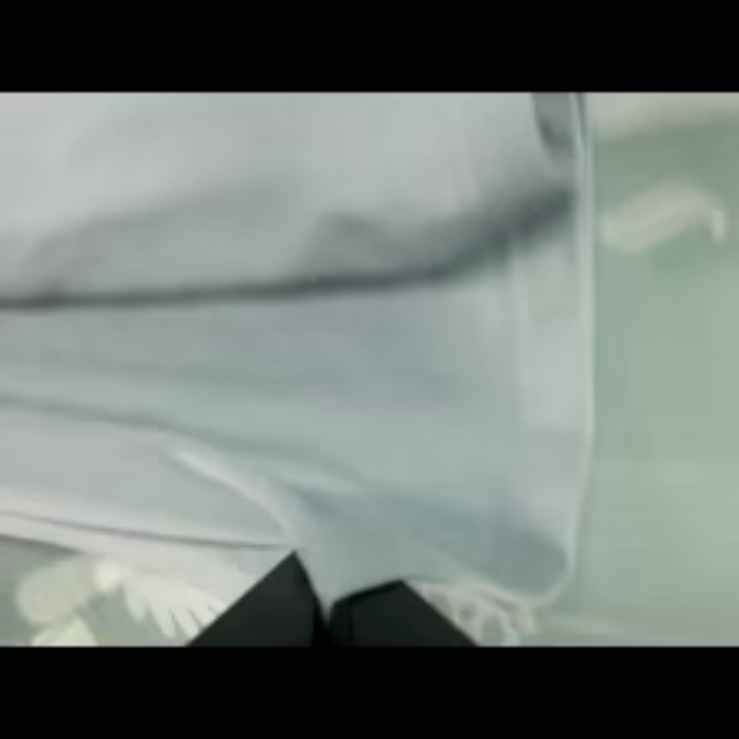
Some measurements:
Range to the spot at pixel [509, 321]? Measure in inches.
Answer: 8.8 inches
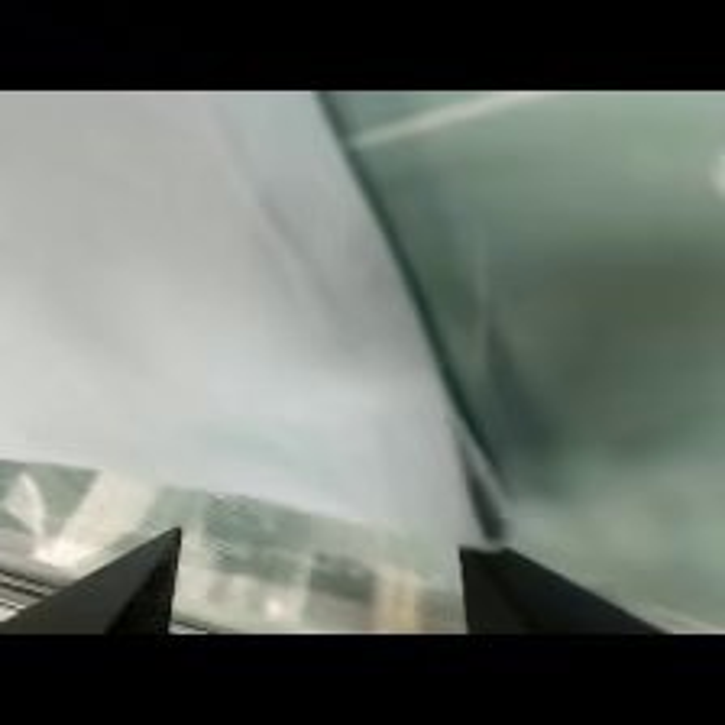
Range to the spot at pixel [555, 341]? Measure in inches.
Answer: 5.7 inches
